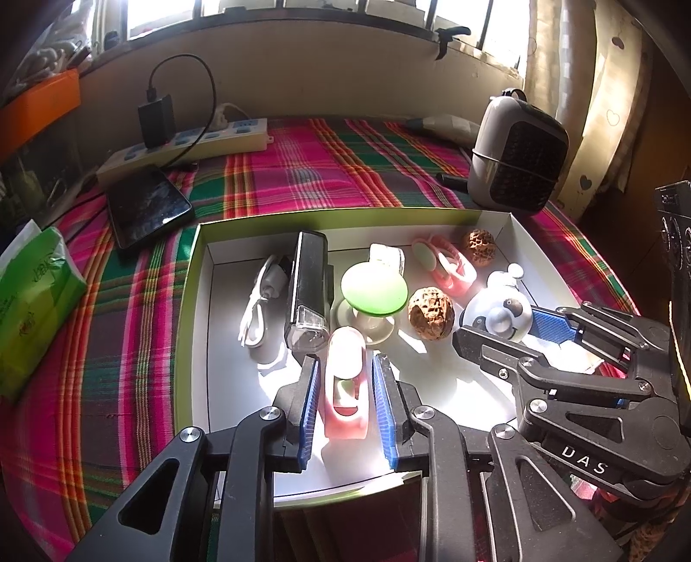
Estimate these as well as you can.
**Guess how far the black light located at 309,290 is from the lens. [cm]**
Roughly 12.8 centimeters from the viewpoint.

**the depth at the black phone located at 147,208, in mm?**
Close to 188 millimeters.

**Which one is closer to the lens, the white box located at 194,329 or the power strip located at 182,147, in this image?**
Should be the white box.

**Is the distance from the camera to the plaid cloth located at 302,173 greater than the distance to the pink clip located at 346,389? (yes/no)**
Yes

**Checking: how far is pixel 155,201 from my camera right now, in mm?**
194 millimeters or so.

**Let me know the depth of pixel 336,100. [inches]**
Approximately 15.4 inches.

